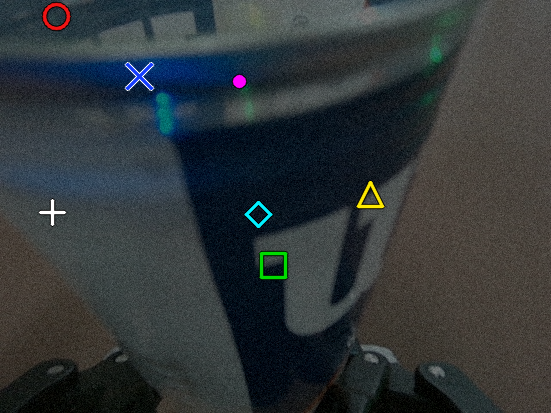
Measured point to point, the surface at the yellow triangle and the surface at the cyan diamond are 11.7cm apart.
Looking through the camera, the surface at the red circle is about 16.0cm away.
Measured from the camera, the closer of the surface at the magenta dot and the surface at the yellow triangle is the surface at the magenta dot.
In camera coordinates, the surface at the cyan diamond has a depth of 7.7cm.
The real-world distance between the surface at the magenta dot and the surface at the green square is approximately 5.3cm.
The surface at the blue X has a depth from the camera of 8.5cm.
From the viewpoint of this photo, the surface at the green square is 7.8cm away.
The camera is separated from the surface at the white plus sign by 8.2cm.
